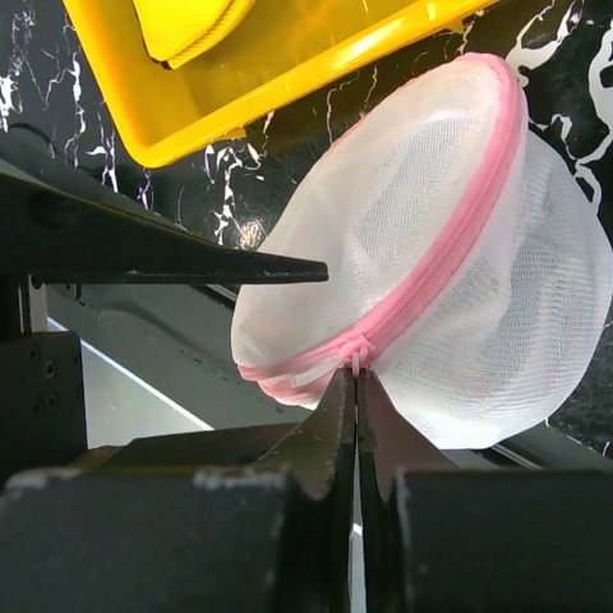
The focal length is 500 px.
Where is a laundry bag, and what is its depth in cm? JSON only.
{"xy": [457, 235], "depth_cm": 14.0}
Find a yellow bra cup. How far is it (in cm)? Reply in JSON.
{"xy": [180, 28], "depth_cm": 26.9}
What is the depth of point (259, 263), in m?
0.134
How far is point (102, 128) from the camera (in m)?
0.387
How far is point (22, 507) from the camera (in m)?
0.033
